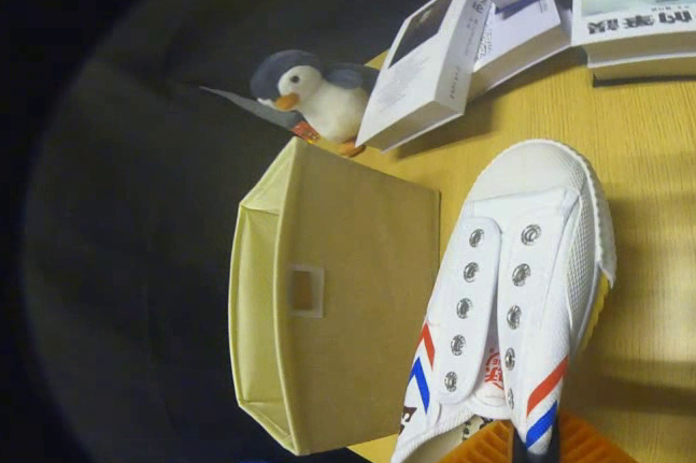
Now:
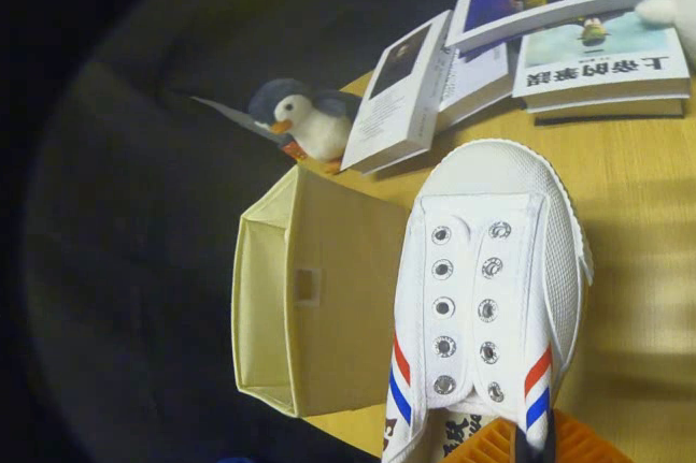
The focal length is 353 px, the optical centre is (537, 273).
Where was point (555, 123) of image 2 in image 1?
[619, 83]
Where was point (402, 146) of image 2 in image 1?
[429, 110]
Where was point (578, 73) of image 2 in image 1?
[653, 20]
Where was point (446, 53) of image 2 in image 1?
[480, 10]
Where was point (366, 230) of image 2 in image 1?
[385, 219]
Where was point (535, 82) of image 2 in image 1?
[599, 29]
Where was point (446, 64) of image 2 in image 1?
[480, 22]
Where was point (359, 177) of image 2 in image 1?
[378, 155]
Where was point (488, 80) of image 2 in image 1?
[536, 32]
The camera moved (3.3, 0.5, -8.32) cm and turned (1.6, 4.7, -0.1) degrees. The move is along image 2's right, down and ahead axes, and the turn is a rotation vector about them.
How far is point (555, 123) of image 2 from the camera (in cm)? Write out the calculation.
Match in image 1: (619, 83)
Lens distortion: too large to triangulate
Depth ≈ 37.3 cm
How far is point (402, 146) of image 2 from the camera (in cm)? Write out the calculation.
Match in image 1: (429, 110)
Lens distortion: too large to triangulate
Depth ≈ 35.7 cm
